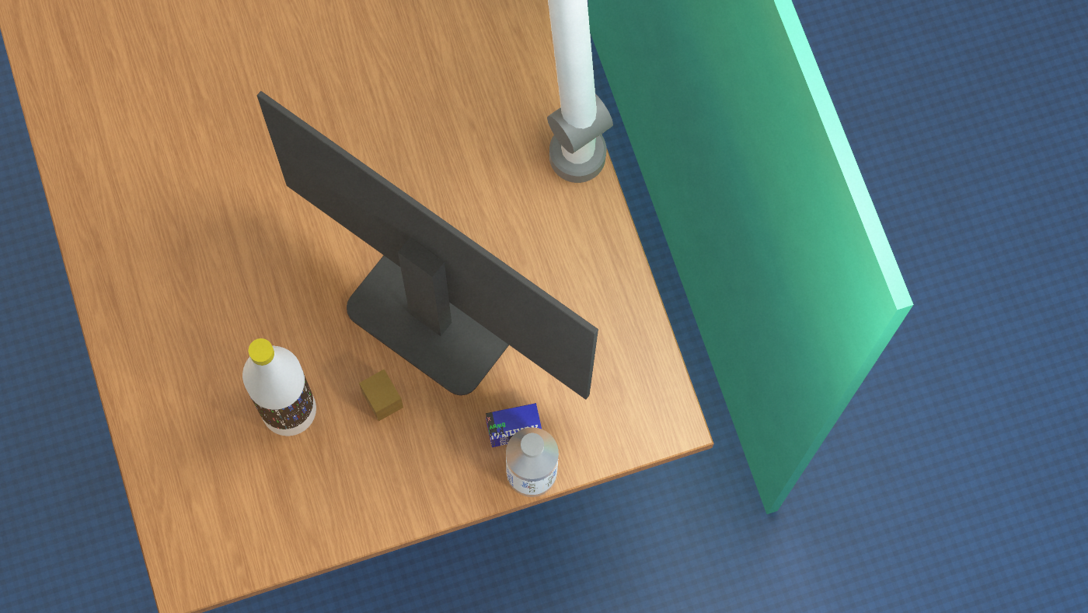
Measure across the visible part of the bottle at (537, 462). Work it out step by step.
Real size ≈ 6.7 cm
Opposite edges: (506, 462), (557, 462)
Size in the image = 557 - 506 = 51 px
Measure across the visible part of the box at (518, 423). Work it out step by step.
Real size ≈ 7.1 cm
Opposite edges: (488, 430), (539, 419)
Size in the image = sqrt((539 - 488)^2 + (430 - 419)^2) = 52 px
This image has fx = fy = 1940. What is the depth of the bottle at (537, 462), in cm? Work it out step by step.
Depth = focal length * real size / size in the image = 1940 * 6.7 / 51 = 254.9 cm
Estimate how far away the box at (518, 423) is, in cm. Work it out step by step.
Depth = focal length * real size / size in the image = 1940 * 7.1 / 52 = 264.9 cm
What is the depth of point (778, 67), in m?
2.396
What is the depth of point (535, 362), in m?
2.586
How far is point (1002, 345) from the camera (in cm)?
348.4
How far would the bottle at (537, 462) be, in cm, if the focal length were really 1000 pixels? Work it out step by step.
Depth = focal length * real size / size in the image = 1000 * 6.7 / 51 = 131.4 cm
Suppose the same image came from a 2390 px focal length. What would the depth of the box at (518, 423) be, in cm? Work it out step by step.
Depth = focal length * real size / size in the image = 2390 * 7.1 / 52 = 326.3 cm
